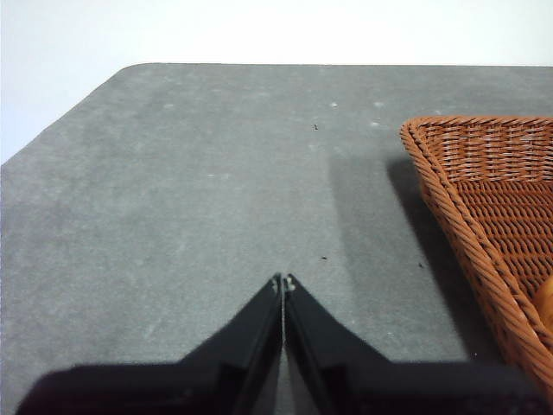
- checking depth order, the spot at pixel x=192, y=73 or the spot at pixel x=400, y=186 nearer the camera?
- the spot at pixel x=400, y=186
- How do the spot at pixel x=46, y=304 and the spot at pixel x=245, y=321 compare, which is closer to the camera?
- the spot at pixel x=245, y=321
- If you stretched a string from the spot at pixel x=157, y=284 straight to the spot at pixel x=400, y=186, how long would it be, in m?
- 0.243 m
